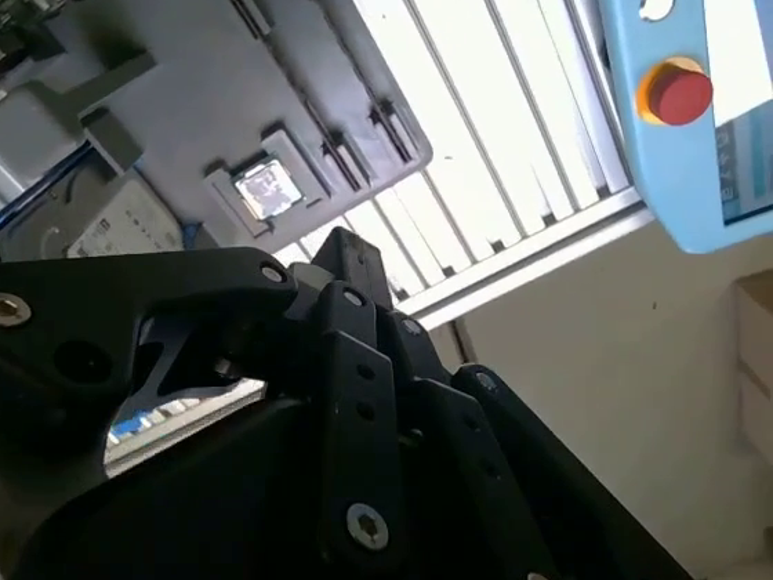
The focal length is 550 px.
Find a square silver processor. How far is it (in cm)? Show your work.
Position in the image: (268, 189)
Endpoints: (253, 167), (282, 211)
Size in pixels = sqrt((282 - 253)^2 + (211 - 167)^2) = 53 px
True size ≈ 3.4 cm
Distance from the camera = focal length * true size / size in pixels = 550 * 3.4 / 53 = 35.3 cm
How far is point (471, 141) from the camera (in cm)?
36.0
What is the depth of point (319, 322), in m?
0.106
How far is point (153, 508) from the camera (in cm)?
6.1
